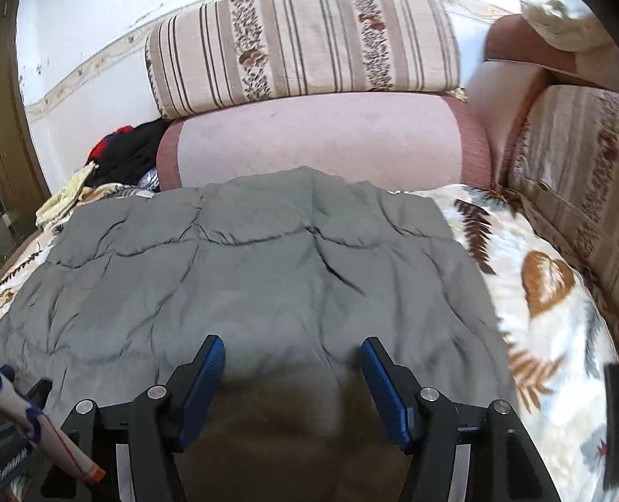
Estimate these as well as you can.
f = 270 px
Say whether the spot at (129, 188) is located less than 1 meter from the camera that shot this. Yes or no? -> Yes
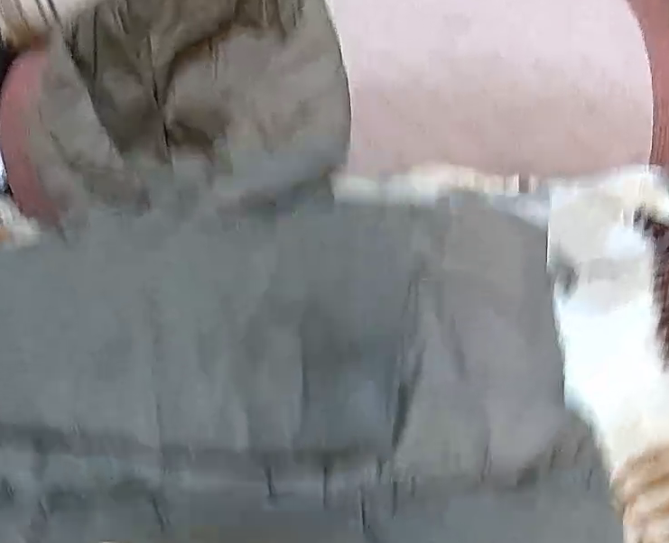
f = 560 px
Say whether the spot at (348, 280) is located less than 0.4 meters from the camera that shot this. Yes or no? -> Yes
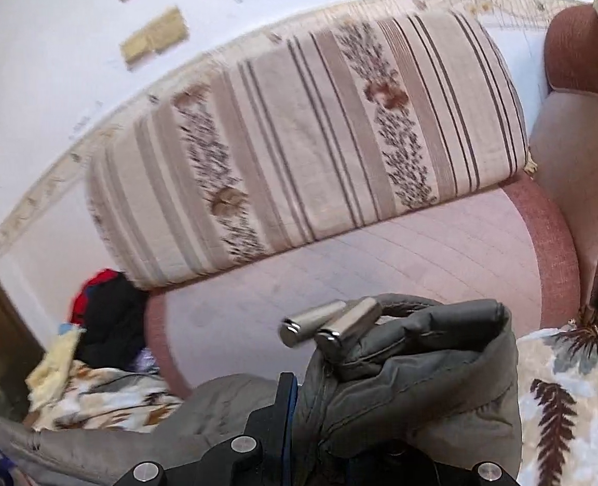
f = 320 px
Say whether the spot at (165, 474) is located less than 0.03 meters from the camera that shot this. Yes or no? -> No
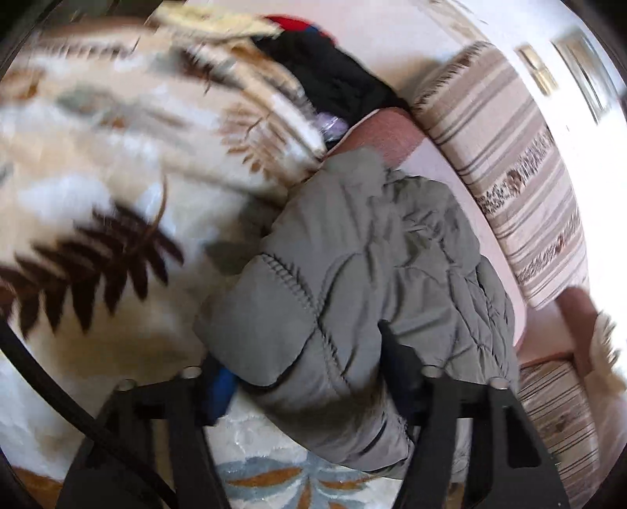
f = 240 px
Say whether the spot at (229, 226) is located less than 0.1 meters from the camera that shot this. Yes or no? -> No
